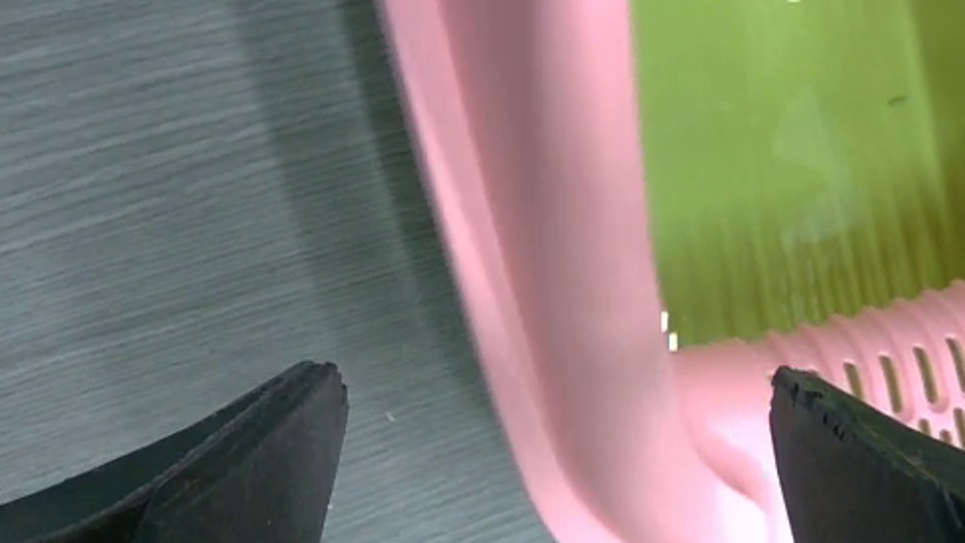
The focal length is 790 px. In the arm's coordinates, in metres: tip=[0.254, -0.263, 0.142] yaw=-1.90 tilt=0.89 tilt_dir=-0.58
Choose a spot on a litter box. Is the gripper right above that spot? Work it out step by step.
Litter box: pixel (514, 106)
Where the gripper would land: (508, 363)
Error right in the image ≈ -0.004 m
Error up in the image ≈ 0.056 m
Image right, in the arm's axes = (cos(yaw), sin(yaw)) = (cos(-1.90), sin(-1.90)) = (-0.323, -0.946)
Image up, in the arm's axes = (-sin(yaw), cos(yaw)) = (0.946, -0.323)
Move = error right · image right + error up · image up = -0.004 · (-0.323, -0.946) + 0.056 · (0.946, -0.323) = (0.054, -0.014) m
New position = tip + move = (0.254, -0.263) + (0.054, -0.014) = (0.308, -0.277) m
Distance to move = √(0.054² + (-0.014)²) = 0.056 m
Lined up (within 0.02 m)? 0.056 ≥ 0.02, so no
